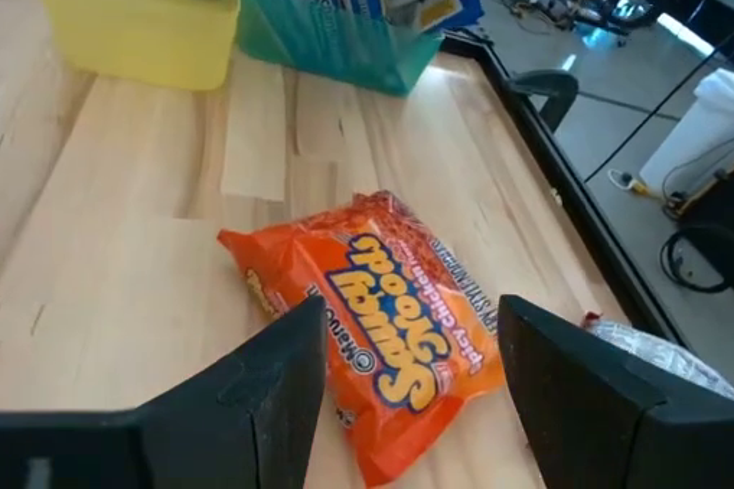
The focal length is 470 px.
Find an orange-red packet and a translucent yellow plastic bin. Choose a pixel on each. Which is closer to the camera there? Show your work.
Orange-red packet: at (359, 256), depth ≈ 23.9 cm
Translucent yellow plastic bin: at (142, 32), depth ≈ 31.6 cm
Depths: 23.9 < 31.6
Answer: orange-red packet
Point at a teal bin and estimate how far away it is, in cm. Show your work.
Pixel: (312, 36)
Edges: (322, 74), (341, 11)
Span in pixels = √((341 - 322)² + (74 - 11)²) = 66 px
Physical span ≈ 5.9 cm
Distance = focal length · physical span / span in pixels = 470 · 5.9 / 66 = 42.0 cm
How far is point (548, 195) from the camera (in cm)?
42.7
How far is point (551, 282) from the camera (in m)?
0.343
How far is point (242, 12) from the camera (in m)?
0.393
